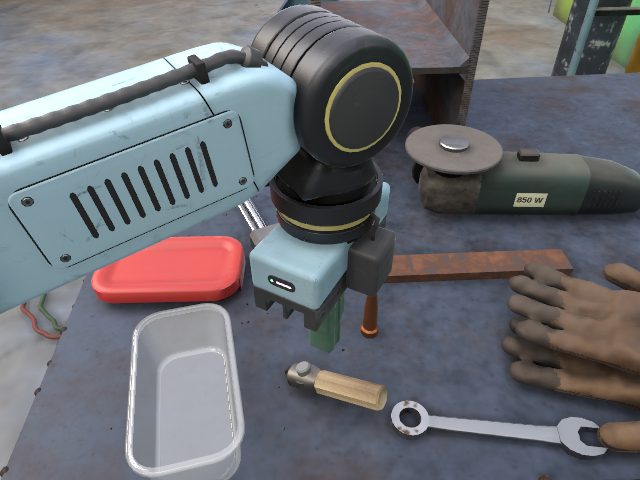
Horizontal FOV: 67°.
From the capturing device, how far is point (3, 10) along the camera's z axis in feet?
14.136

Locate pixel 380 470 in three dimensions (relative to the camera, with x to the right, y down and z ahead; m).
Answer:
(0.051, 0.195, 0.411)

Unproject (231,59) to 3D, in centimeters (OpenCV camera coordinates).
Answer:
(-3.8, -7.8, 21.1)

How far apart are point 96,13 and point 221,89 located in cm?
480.7

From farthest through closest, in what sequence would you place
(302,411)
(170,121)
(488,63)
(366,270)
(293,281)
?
(488,63), (302,411), (366,270), (293,281), (170,121)

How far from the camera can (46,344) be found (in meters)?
1.457

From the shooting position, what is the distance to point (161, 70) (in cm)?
22.0

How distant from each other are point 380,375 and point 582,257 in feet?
1.052

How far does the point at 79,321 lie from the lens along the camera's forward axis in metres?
0.542

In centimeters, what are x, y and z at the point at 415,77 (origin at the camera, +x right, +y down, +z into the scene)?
(20.3, -34.6, 103.4)

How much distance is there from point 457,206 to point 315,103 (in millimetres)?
478

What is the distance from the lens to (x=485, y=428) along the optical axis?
432 millimetres

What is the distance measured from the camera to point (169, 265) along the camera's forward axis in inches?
22.72

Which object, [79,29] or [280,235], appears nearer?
[280,235]

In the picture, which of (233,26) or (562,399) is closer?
(562,399)

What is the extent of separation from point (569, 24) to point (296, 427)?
2340mm

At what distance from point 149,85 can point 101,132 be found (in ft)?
0.089

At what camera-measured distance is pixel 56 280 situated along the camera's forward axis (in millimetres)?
211

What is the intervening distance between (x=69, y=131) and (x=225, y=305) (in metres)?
0.388

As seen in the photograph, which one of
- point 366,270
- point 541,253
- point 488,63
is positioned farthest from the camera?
point 488,63

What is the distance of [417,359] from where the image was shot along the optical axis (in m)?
0.497

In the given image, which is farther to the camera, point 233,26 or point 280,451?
point 233,26

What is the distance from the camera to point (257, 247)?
29.3 centimetres
